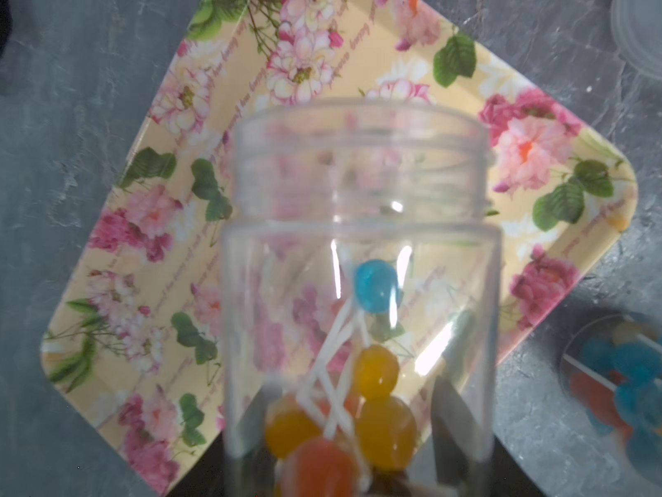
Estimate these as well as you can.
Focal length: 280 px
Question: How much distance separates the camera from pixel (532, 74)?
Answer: Roughly 0.118 metres.

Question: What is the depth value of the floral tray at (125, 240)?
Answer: It's roughly 0.188 metres from the lens.

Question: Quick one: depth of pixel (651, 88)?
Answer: Looks like 0.106 metres.

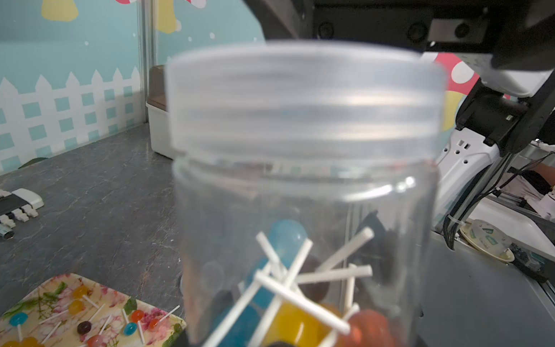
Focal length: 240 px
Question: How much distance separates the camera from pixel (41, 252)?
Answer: Roughly 0.411 metres.

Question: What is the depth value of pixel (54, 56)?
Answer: It's roughly 0.570 metres from the lens.

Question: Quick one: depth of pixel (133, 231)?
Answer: Looks like 0.478 metres.

